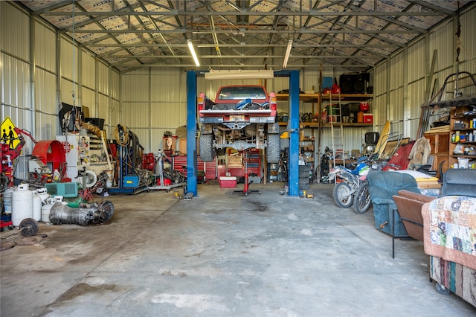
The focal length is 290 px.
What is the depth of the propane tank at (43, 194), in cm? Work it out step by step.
Opposite edges: (37, 188), (44, 201)
Real size ~ 28.0 cm
Size in pixels = sqrt((44 - 37)**2 + (201 - 188)**2) = 15 px
Depth = focal length * real size / size in pixels = 290 * 28.0 / 15 = 541.3 cm
